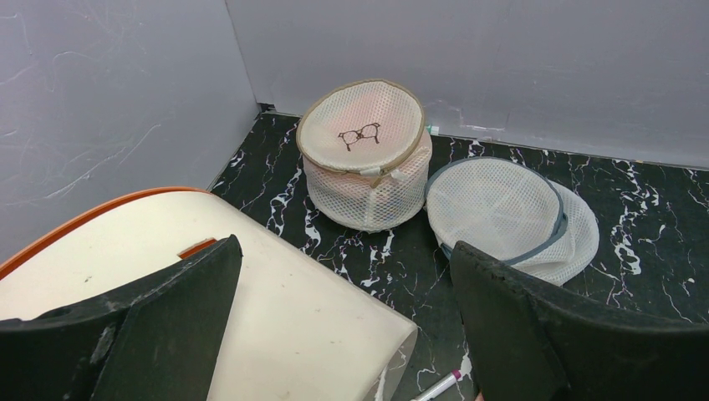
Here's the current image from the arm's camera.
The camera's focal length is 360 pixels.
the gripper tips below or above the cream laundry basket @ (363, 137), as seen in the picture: Below
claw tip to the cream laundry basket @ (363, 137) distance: 33.5cm
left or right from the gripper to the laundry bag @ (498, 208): Right
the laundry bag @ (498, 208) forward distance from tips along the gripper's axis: 20.6cm
